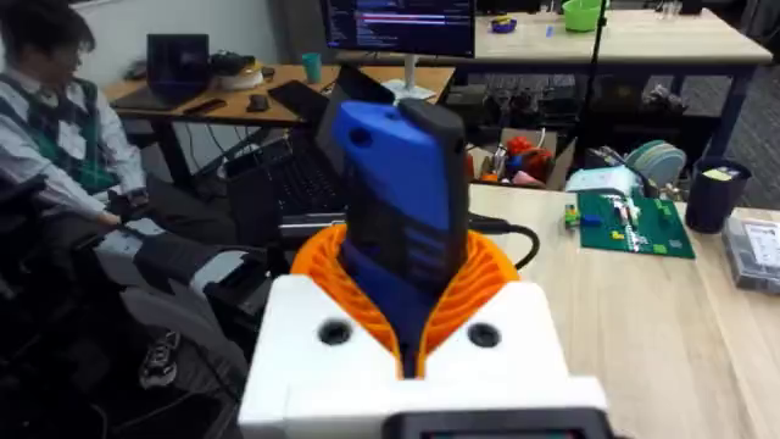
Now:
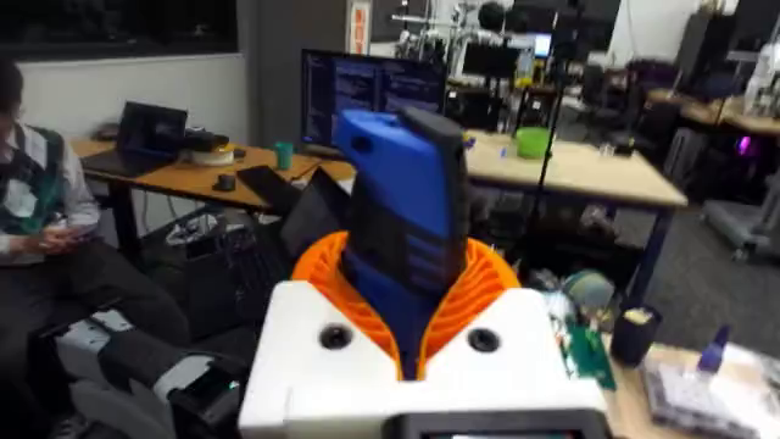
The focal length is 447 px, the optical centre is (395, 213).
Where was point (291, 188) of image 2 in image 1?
[323, 99]
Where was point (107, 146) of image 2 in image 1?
[140, 84]
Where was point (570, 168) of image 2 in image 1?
[629, 37]
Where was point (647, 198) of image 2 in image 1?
[723, 57]
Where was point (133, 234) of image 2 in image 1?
[185, 170]
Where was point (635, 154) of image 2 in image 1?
[705, 12]
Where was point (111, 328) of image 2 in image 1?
[144, 234]
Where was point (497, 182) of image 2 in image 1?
[545, 64]
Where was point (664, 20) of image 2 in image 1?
out of view
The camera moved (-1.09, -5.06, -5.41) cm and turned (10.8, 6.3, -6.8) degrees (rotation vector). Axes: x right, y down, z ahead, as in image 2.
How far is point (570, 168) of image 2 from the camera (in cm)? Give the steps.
In image 1: (629, 37)
Lens distortion: small
With the camera's turn undone = (629, 37) rotated by (-10.8, -6.3, 6.8) degrees = (573, 157)
Shift in y = 157 - 168 = -11 px
Pixels from centre = 157 - 213 = -56 px
Depth = (focal length × move down - pixels from centre × move ahead) / shift = (447 × (-5.06) - (-56) × (-5.41)) / (-11) = (-2261.82 - 302.96) / (-11) = -2564.78 / (-11) = 233.2 cm
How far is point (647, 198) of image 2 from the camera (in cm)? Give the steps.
In image 1: (723, 57)
Lens distortion: small
With the camera's turn undone = (723, 57) rotated by (-10.8, -6.3, 6.8) degrees = (652, 186)
Shift in y = 186 - 198 = -12 px
Pixels from centre = 186 - 213 = -27 px
Depth = (focal length × move down - pixels from centre × move ahead) / shift = (447 × (-5.06) - (-27) × (-5.41)) / (-12) = (-2261.82 - 146.07) / (-12) = -2407.89 / (-12) = 200.7 cm
